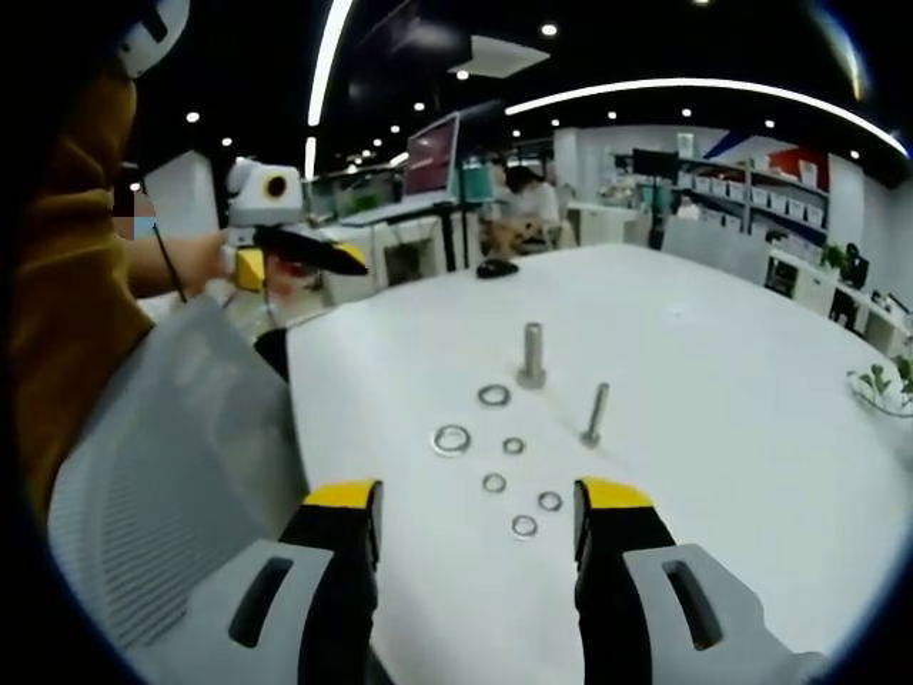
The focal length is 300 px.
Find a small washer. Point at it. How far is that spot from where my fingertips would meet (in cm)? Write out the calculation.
Where the fingertips would meet: pixel (475, 486), depth ~ 12.5 cm
Small washer: pixel (451, 441), depth ~ 25.6 cm
Ahead = object depth - fingertip depth = 25.6 - 12.5 = 13.1 cm
Right of the fingertips ~ -1.7 cm
Down from the fingertips ~ 1.9 cm
Total distance = sqrt(ahead**2 + right**2 + down**2) = sqrt(13.1**2 + (-1.7)**2 + 1.9**2) = 13.3 cm
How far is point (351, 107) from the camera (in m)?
3.04
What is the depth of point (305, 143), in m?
3.36
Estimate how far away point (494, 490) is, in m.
0.21
